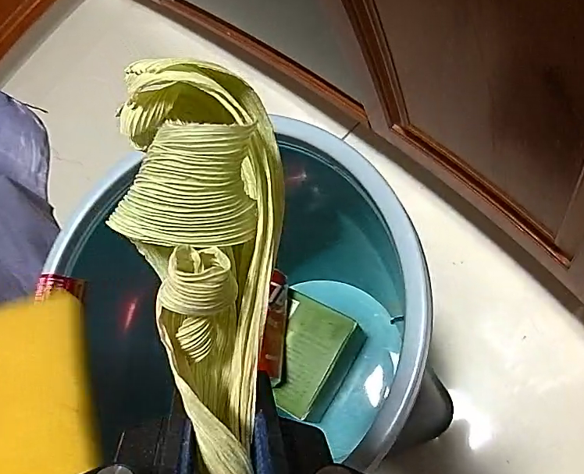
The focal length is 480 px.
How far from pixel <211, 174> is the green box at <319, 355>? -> Roughly 332 millimetres.
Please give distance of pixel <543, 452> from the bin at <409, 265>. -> Roughly 473 millimetres.
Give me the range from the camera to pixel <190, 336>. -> Roughly 91 millimetres.
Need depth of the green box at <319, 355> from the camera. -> Roughly 400 millimetres.
